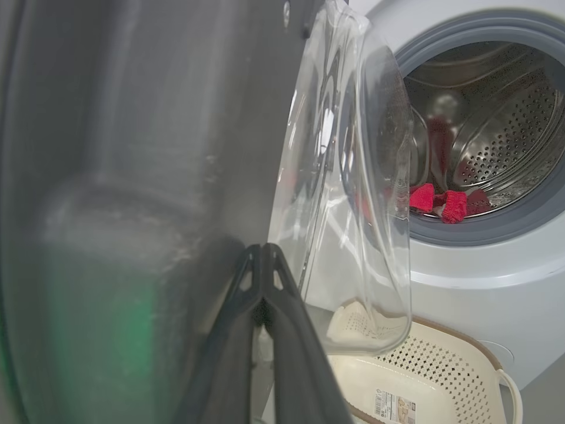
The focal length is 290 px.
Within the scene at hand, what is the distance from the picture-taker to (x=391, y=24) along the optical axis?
388 millimetres

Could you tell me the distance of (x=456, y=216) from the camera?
512 mm

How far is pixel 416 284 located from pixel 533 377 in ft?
0.89

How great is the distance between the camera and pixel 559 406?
0.60 m

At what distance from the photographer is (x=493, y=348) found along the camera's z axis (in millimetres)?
536

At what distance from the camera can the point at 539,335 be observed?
0.48 m

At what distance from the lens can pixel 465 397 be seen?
553mm

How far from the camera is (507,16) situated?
0.35 meters

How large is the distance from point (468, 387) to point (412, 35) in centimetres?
62.1

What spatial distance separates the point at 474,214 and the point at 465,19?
11.77 inches

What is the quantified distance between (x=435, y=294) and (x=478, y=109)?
45.6 centimetres

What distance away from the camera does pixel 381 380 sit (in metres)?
0.59

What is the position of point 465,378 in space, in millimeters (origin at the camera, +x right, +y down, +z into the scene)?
(355, 322, 554)

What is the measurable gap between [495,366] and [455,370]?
0.08 meters

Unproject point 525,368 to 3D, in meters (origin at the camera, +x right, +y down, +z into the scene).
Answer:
(0.445, 0.285, 0.522)

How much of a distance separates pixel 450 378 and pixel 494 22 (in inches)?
23.99

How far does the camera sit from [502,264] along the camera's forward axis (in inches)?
18.82

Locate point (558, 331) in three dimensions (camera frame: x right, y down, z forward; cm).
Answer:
(44.7, 19.3, 46.6)
